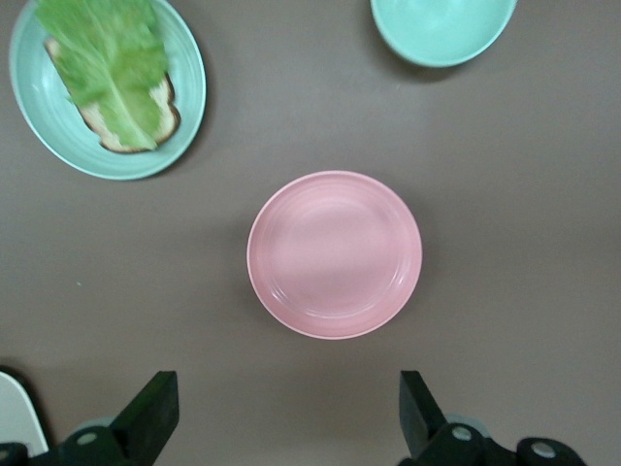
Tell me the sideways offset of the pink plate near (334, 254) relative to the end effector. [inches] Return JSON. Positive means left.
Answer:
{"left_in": -1.4}
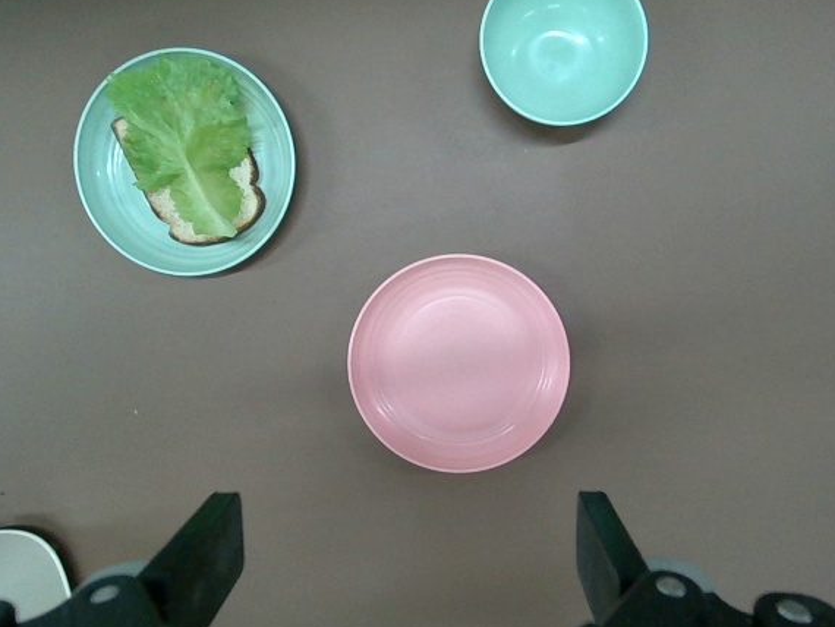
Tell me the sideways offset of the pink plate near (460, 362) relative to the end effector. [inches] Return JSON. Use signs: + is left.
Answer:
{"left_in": -0.9}
